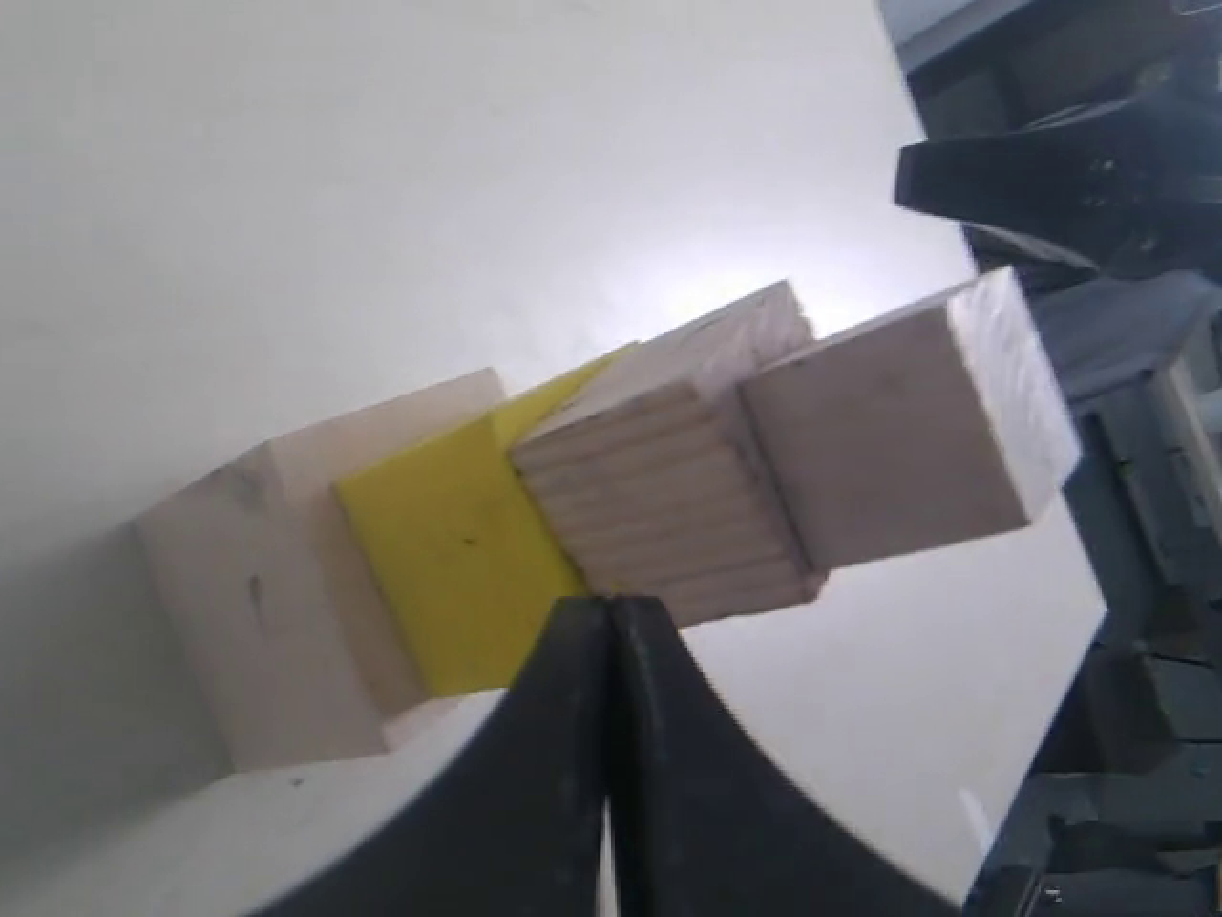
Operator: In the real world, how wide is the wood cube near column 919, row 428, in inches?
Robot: 1.6 inches, roughly.
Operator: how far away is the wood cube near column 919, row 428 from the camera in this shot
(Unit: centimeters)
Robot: Close to 15.8 centimeters.
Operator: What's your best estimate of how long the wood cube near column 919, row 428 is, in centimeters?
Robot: Around 5.6 centimeters long.
